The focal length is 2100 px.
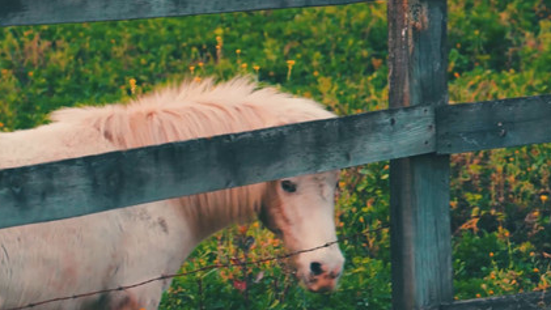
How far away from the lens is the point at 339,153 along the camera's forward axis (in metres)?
7.71

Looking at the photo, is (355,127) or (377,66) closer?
(355,127)

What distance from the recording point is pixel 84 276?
8.92m

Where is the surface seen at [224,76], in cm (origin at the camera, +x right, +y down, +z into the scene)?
(-40, -61, 1641)

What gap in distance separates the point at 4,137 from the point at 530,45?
8823 millimetres

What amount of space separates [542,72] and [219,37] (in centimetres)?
261

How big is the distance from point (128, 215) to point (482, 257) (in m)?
3.45

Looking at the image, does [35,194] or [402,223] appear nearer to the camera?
[35,194]

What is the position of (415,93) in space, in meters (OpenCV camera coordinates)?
(0.53, -0.23, 8.02)

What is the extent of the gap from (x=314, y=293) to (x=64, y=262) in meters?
1.85

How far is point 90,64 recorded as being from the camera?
17227 mm

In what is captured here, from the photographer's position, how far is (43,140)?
9.14 m

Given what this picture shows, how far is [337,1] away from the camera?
25.0ft

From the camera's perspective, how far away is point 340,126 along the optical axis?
7701 mm

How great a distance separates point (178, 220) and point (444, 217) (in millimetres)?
1687

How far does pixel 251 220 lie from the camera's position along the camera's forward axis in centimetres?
1004

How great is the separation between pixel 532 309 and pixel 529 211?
4.71m

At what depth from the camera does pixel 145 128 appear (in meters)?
9.29

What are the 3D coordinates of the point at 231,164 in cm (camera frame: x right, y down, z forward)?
(-15, 3, 724)

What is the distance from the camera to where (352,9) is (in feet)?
61.5

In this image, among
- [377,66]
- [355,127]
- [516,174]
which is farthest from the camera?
[377,66]

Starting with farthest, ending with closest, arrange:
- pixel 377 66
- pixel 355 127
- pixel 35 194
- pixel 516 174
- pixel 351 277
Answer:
pixel 377 66
pixel 516 174
pixel 351 277
pixel 355 127
pixel 35 194

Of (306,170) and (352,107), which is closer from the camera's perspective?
(306,170)
